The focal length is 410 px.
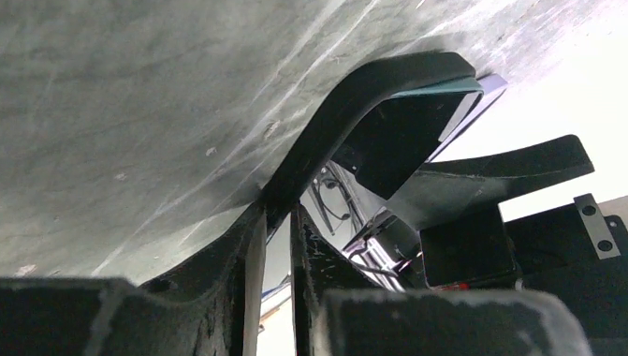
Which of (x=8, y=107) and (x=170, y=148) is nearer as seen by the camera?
(x=8, y=107)

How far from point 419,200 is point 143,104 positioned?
18.2cm

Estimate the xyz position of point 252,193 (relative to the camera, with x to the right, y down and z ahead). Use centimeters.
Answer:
(-2.2, 0.5, 14.5)

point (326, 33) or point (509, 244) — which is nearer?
point (326, 33)

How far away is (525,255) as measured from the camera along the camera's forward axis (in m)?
0.227

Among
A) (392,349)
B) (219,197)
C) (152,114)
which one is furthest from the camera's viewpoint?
(219,197)

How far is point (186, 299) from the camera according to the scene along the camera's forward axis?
65 millimetres

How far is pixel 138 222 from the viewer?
10.4 centimetres

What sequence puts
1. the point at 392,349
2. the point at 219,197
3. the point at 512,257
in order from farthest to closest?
1. the point at 512,257
2. the point at 219,197
3. the point at 392,349

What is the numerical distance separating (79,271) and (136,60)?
0.072 meters

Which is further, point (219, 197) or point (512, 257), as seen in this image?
point (512, 257)

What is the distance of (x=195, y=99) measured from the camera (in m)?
0.076

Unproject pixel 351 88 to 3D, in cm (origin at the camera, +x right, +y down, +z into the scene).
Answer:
(1.0, -2.5, 11.4)

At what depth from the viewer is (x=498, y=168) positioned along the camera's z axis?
0.216 m

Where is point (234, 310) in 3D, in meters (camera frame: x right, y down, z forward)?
(-0.016, 0.026, 0.080)

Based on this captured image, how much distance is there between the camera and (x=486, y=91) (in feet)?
0.790

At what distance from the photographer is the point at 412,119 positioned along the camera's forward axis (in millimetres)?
144

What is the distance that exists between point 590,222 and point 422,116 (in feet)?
0.424

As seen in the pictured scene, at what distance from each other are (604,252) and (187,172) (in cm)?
20.2

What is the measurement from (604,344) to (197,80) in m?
0.190

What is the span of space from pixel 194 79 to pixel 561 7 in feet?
0.774

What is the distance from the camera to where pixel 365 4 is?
0.088m

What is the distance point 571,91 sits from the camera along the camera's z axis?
2.454 feet
